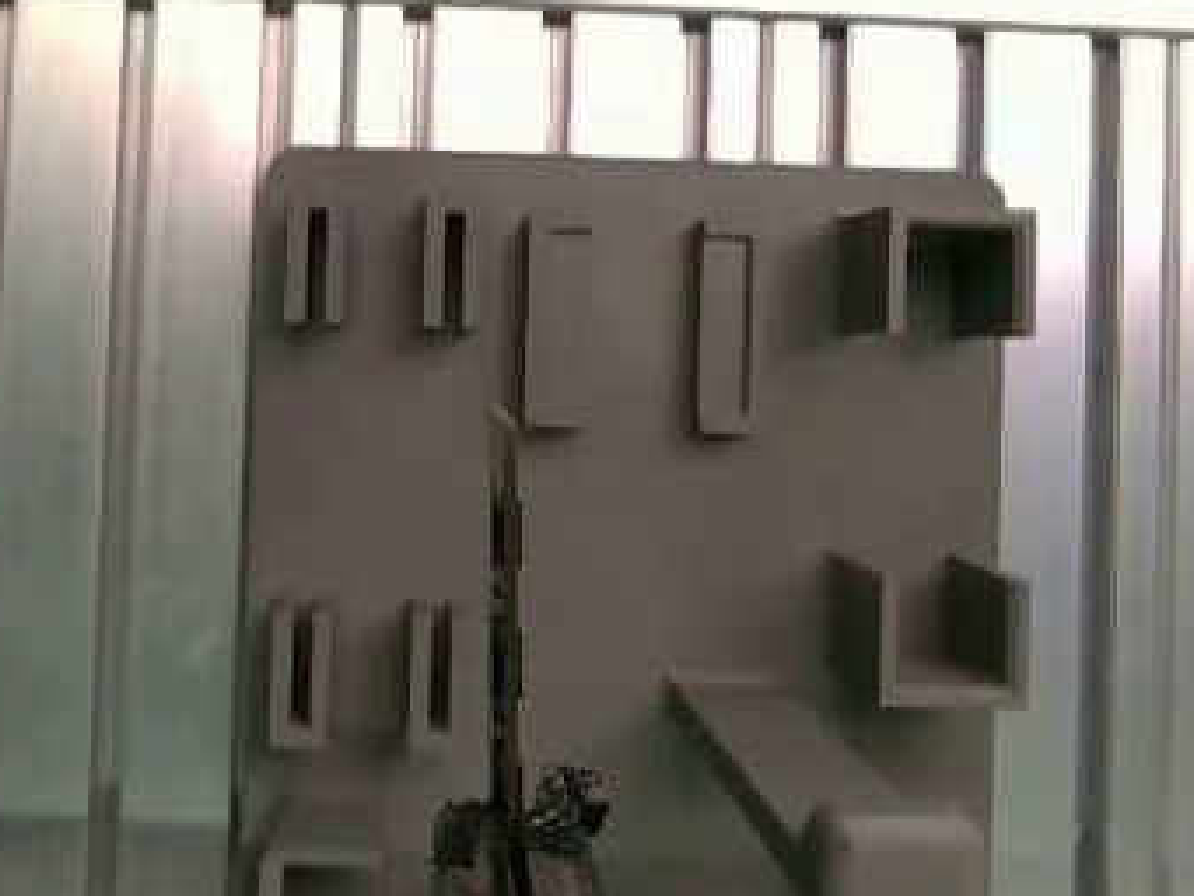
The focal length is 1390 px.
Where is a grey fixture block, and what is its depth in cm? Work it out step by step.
Pixel: (779, 614)
Endpoints: (247, 565), (1024, 592)
Apparent size = √((1024 - 247)² + (592 - 565)²) = 777 px
True size ≈ 20.3 cm
Depth = focal length · true size / apparent size = 1390 · 20.3 / 777 = 36.3 cm
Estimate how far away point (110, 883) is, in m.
0.383
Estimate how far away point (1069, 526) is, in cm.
39.0
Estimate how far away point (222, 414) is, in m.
0.387
